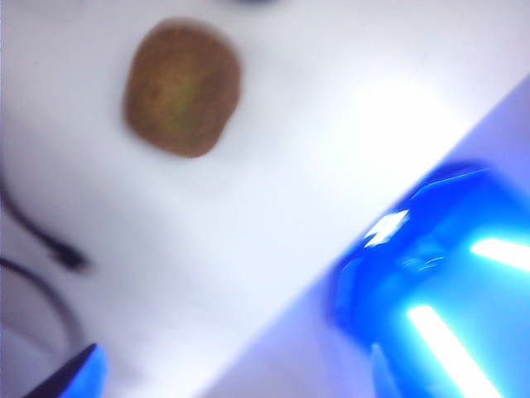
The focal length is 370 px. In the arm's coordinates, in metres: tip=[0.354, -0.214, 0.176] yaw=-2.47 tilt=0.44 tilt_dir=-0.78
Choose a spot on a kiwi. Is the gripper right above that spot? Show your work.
Kiwi: at (185, 75)
Where the gripper would land: (269, 243)
Gap right in the picture: about -0.040 m
Gap up in the picture: about 0.091 m
Picture right, in the arm's axes = (cos(yaw), sin(yaw)) = (cos(-2.47), sin(-2.47)) = (-0.783, -0.622)
Picture up, in the arm's axes = (-sin(yaw), cos(yaw)) = (0.622, -0.783)
Move = gap right * picture right + gap up * picture up = -0.040 * (-0.783, -0.622) + 0.091 * (0.622, -0.783) = (0.088, -0.046) m
Target = tip + move = (0.354, -0.214) + (0.088, -0.046) = (0.442, -0.260) m
Length of the move = sqrt(0.088^2 + (-0.046)^2) = 0.099 m
Lined up (within 0.02 m)? 0.099 >= 0.02, so no
